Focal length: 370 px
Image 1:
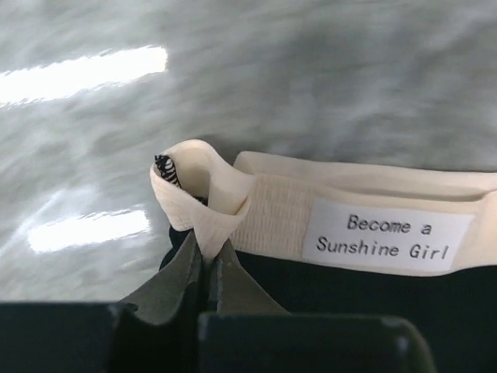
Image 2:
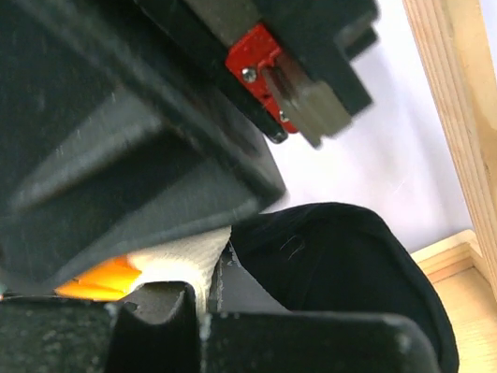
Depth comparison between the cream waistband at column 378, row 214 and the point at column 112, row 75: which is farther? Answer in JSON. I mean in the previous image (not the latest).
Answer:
{"estimate": "cream waistband at column 378, row 214"}
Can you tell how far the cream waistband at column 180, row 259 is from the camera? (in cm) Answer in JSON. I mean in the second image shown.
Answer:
{"estimate_cm": 10.2}
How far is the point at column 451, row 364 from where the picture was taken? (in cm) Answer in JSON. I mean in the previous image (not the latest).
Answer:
{"estimate_cm": 18.4}
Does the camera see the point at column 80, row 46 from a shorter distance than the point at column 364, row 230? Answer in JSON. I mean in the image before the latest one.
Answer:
{"estimate": true}
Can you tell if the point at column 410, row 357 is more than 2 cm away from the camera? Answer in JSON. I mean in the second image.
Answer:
{"estimate": true}
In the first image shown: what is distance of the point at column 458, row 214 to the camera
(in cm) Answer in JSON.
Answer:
{"estimate_cm": 16.0}
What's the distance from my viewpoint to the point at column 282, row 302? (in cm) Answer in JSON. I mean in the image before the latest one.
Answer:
{"estimate_cm": 16.7}
